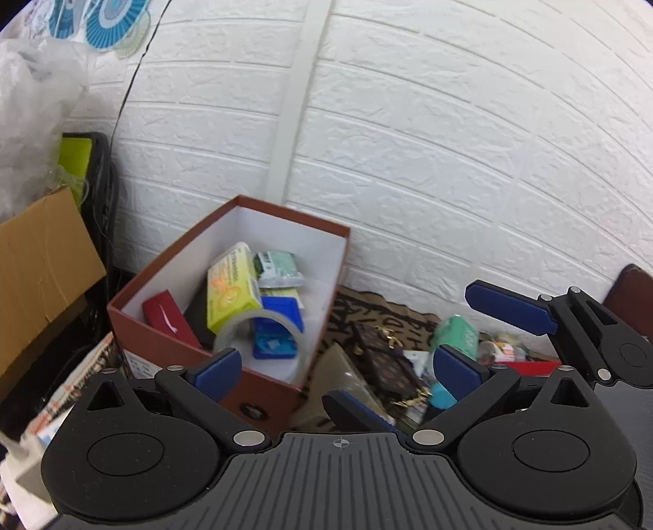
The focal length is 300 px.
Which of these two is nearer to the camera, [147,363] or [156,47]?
[147,363]

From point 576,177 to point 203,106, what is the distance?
1.967 feet

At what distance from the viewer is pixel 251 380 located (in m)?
0.21

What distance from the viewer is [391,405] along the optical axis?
0.899ft

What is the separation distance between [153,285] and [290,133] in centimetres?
27.5

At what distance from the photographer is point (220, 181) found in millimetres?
458

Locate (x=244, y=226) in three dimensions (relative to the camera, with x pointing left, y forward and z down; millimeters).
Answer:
(147, 455, -76)

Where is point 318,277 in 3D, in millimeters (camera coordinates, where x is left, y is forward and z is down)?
(32, 484, 3)

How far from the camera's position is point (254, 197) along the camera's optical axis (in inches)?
18.22

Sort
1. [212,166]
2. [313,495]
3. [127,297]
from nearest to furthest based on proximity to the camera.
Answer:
[313,495] → [127,297] → [212,166]

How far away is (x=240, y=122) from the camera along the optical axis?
1.320ft

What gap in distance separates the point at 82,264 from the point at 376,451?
50.3 cm

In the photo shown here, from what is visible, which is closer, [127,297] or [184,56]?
[127,297]

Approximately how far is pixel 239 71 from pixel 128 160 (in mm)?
290

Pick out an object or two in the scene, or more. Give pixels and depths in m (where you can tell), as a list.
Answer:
- green-white packet (277, 267): 0.415 m
- clear tape roll (261, 338)
- brown patterned pouch (379, 359): 0.325 m
- red-brown box (135, 326): 0.206 m
- green pack (456, 336): 0.355 m
- red case (165, 318): 0.253 m

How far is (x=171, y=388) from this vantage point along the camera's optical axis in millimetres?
76

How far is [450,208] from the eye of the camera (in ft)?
1.38

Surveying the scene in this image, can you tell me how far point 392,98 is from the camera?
357mm
